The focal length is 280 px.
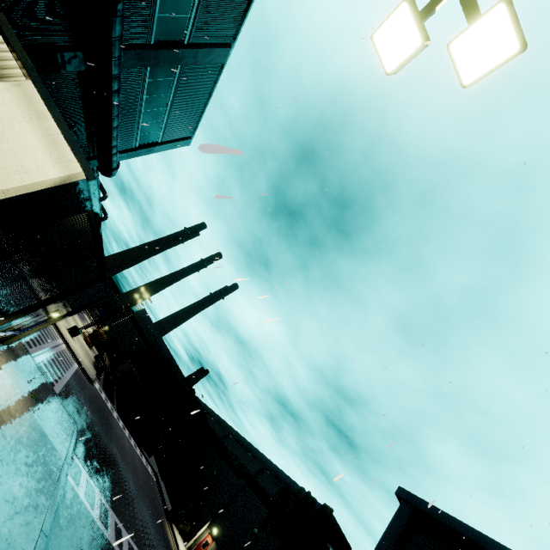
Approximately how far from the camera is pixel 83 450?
16750mm

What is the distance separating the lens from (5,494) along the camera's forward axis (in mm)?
7922

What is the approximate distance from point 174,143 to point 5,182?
20.1 meters

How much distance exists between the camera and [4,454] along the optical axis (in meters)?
8.92

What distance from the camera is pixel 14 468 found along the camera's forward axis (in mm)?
8953

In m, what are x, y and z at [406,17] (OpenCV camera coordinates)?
(1.95, -3.83, 4.09)

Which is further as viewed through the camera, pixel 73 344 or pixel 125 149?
pixel 73 344

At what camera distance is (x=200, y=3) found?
10.9 meters

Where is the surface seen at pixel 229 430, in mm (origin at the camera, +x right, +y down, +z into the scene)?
(-6944, 23556, 41531)

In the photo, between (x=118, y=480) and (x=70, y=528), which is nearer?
(x=70, y=528)

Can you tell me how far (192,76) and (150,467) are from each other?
43469mm

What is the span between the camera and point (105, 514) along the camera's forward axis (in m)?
14.4

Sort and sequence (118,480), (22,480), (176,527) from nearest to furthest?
(22,480) → (118,480) → (176,527)

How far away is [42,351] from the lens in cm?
2031

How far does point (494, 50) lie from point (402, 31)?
136cm

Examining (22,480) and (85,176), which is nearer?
(85,176)

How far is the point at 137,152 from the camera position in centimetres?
1866

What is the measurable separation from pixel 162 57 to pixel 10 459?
16.5 meters

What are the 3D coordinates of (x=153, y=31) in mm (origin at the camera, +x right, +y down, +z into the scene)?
(-4888, -9794, 11055)

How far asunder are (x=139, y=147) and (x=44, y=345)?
56.1ft

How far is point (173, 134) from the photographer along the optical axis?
62.6 feet

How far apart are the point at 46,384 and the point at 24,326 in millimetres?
5159

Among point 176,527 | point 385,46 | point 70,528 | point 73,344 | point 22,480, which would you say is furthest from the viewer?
point 73,344
